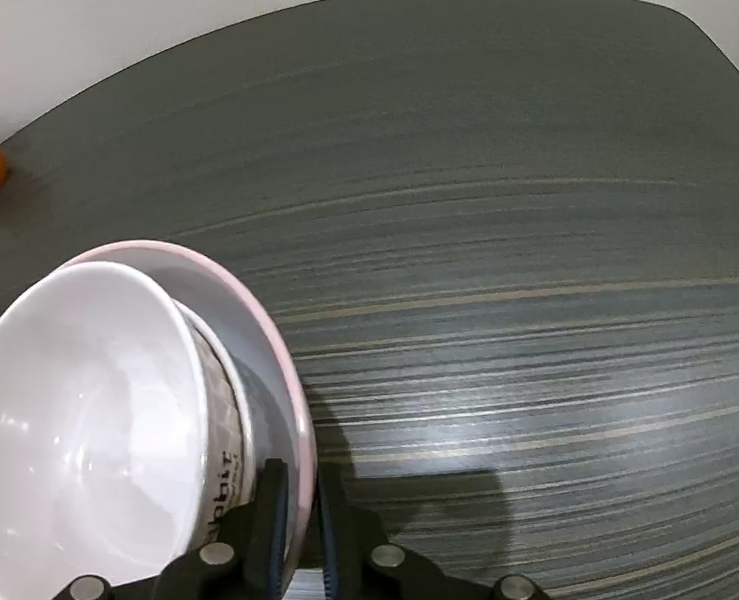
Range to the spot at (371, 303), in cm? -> 22.0 cm
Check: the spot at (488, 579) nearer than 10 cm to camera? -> no
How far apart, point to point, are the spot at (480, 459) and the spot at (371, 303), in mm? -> 95 mm
